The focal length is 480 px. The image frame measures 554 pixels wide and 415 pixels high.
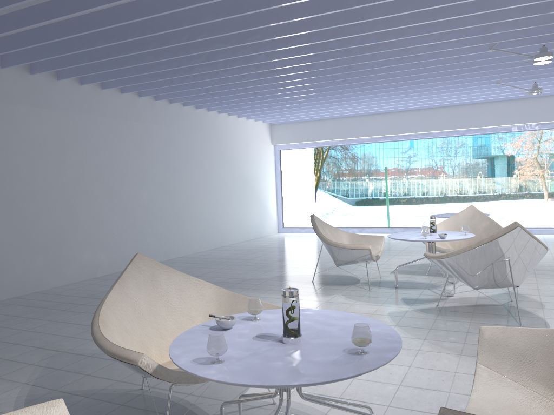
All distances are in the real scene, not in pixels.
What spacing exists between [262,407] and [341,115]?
27.2ft

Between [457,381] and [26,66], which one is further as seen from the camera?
[26,66]

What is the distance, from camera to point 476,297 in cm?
434

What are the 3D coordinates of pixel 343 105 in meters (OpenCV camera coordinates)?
(1.18, -1.81, 8.53)

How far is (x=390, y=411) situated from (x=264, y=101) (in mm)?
6433

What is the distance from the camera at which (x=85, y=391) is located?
8.67 feet

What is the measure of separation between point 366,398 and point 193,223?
19.8 feet

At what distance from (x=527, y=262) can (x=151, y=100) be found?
221 inches

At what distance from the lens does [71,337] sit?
3.64 m

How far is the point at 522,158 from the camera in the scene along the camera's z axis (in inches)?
400

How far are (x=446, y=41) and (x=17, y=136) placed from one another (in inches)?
183

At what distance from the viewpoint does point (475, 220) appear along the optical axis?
5653 millimetres

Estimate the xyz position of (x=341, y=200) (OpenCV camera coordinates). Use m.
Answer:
(1.60, -0.17, 12.01)

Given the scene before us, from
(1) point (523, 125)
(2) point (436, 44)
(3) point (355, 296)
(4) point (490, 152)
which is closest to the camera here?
(3) point (355, 296)

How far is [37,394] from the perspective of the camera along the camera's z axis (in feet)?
8.61

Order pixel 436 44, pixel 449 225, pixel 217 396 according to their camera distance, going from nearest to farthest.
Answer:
1. pixel 217 396
2. pixel 436 44
3. pixel 449 225

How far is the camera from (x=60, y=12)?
12.1 ft

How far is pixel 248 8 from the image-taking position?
12.3 feet

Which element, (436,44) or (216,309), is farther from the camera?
(436,44)

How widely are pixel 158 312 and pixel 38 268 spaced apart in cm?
366

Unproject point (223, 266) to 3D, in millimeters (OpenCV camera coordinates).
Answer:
(-735, 817, 6620)

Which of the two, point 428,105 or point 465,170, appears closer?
point 428,105

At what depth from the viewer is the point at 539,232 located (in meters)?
8.67
